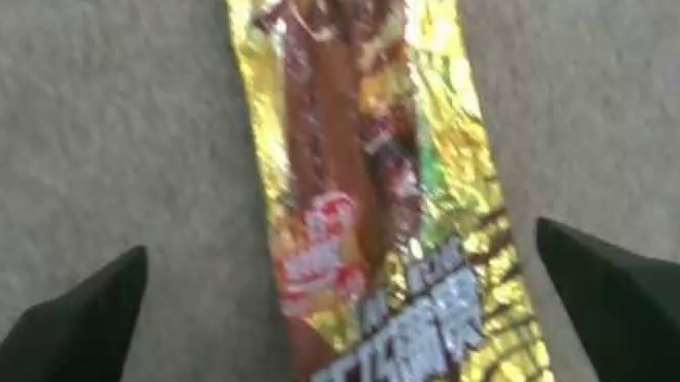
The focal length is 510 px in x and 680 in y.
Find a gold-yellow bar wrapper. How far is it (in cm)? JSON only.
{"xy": [387, 208], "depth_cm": 13.7}
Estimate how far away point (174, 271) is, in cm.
13.9
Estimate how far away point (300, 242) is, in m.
0.14
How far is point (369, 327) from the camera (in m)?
0.13
